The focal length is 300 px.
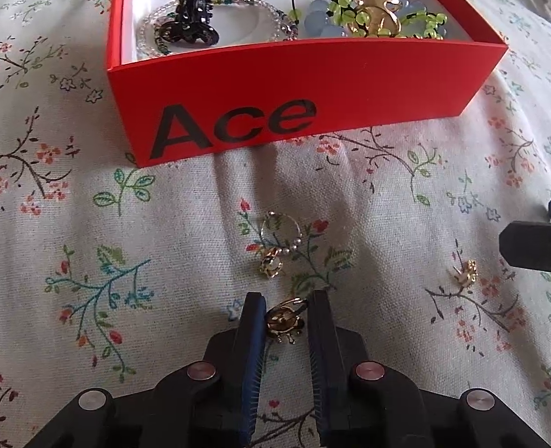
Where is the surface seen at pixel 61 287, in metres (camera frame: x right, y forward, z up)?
(-0.083, 0.118, -0.026)

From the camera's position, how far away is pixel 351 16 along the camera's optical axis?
0.419 feet

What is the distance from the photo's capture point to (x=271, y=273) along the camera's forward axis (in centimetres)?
13.6

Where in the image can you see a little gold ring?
(285, 321)

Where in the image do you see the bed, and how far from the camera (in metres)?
(387, 189), 0.148 metres

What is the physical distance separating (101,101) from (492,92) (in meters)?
0.242

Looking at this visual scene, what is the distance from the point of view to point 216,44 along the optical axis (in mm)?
135

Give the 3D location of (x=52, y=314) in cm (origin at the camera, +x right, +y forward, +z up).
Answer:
(-8.6, 11.3, -3.5)

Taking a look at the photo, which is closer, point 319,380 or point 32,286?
point 319,380

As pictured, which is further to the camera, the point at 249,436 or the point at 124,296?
the point at 124,296

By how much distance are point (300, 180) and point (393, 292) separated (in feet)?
0.199

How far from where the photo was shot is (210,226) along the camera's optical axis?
0.461 feet

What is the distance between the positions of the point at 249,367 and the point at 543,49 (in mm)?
391

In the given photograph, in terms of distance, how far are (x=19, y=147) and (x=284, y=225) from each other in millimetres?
132

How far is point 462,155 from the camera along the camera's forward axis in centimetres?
16.9

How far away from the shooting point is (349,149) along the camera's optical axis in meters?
0.158

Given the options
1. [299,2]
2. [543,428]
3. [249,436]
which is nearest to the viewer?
[249,436]

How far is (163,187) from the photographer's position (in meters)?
0.144

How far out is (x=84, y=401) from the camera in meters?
0.067
